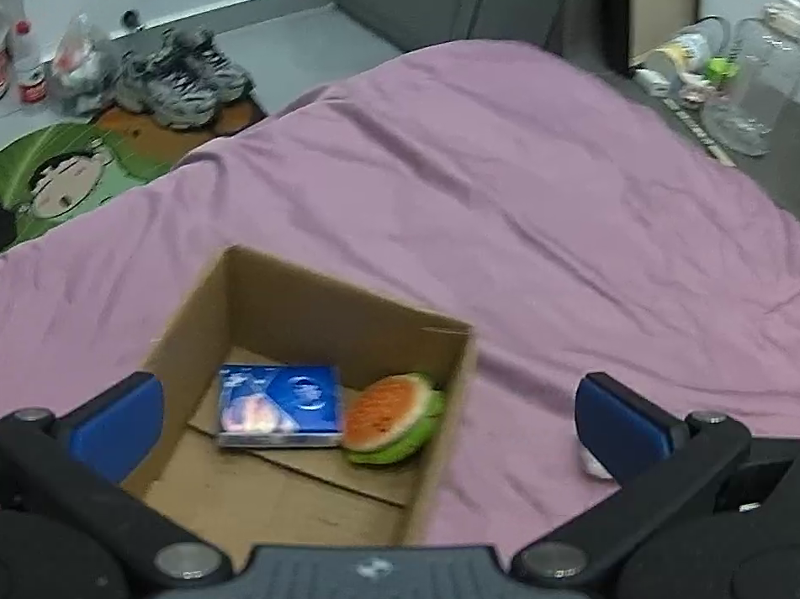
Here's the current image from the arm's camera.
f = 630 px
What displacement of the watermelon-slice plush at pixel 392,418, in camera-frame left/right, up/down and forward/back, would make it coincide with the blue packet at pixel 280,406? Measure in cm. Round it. left: 6, up: 0, forward: 2
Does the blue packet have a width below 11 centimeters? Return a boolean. true
